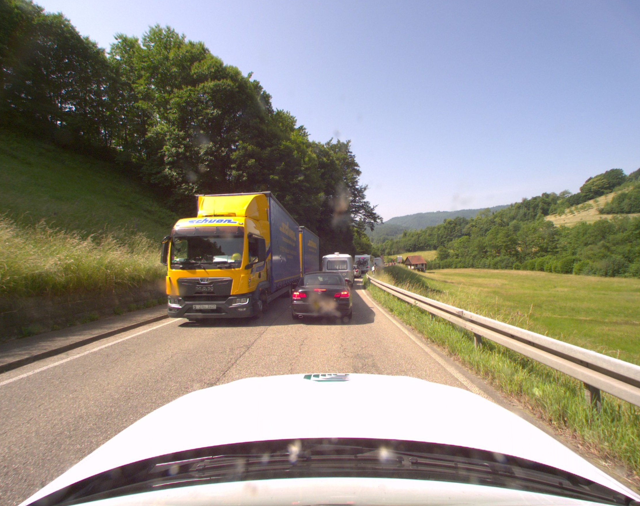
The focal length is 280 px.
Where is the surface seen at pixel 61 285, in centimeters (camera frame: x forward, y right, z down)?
(731, -670, 85)

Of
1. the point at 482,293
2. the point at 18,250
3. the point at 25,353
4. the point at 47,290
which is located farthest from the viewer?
the point at 482,293

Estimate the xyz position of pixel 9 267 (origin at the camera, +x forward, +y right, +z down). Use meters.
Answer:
(6.21, -6.81, 0.32)

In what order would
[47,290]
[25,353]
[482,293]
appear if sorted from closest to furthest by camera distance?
1. [25,353]
2. [47,290]
3. [482,293]

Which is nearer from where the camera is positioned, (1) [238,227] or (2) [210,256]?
(1) [238,227]

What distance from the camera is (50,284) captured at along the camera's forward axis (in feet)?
23.1

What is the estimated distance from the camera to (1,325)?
19.1ft

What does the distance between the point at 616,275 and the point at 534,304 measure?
57405mm

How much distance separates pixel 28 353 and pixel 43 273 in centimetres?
266

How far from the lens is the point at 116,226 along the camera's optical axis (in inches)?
803

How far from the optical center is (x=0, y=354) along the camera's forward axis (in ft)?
16.8

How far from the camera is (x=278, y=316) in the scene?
8530 millimetres

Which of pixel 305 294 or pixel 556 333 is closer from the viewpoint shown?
pixel 305 294

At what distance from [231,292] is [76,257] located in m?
4.33

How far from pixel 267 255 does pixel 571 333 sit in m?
29.8

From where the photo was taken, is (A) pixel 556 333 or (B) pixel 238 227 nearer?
(B) pixel 238 227

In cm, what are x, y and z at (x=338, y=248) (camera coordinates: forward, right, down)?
(5457, 347, -80)

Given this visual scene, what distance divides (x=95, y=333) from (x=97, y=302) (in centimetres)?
229

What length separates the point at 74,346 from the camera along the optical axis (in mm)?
5715

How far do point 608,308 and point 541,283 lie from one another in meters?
37.3

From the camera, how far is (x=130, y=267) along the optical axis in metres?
10.1

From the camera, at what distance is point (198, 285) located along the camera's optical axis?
774 centimetres

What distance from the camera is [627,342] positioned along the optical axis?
70.3ft
